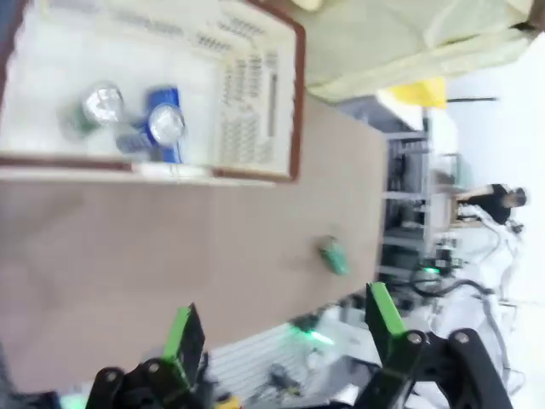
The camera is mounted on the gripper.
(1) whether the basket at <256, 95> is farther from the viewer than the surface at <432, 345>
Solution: yes
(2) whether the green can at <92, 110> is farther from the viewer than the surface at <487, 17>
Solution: no
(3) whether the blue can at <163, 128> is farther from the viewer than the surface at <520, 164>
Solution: no
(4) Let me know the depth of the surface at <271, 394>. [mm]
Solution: 970
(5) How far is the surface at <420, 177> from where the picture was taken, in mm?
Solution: 3763
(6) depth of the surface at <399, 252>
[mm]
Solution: 2993
